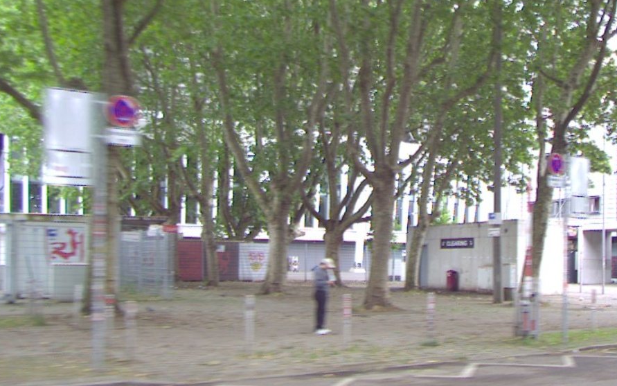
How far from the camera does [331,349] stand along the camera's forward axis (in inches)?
455

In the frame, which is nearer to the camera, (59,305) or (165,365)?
(165,365)

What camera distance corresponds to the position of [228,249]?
4555 cm

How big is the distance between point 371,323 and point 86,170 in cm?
832

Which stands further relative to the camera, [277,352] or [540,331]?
[540,331]

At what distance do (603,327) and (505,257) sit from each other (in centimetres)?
1225

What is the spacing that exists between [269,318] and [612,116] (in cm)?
1835

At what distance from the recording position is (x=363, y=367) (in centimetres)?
1008

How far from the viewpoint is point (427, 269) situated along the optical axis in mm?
37230

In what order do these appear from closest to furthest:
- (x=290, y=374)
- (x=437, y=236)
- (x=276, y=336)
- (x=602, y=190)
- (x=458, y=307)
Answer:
1. (x=290, y=374)
2. (x=276, y=336)
3. (x=458, y=307)
4. (x=437, y=236)
5. (x=602, y=190)

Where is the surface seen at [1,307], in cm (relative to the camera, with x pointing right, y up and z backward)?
(-799, -290, -1813)

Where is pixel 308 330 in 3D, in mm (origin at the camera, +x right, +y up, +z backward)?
(10, -2802, -14229)

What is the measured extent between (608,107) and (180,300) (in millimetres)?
20131

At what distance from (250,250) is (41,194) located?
90.2ft

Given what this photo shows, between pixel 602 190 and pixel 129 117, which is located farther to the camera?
pixel 602 190

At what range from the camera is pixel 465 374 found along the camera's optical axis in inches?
361

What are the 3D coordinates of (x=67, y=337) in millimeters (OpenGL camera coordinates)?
(-4391, -2535, -12567)

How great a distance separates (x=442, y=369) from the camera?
9671mm

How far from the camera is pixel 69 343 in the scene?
11686 millimetres

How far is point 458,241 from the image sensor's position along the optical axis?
1368 inches

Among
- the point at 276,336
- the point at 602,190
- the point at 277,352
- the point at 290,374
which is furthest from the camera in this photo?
the point at 602,190

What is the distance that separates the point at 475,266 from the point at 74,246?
18.6m

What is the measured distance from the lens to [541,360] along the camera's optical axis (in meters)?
10.3
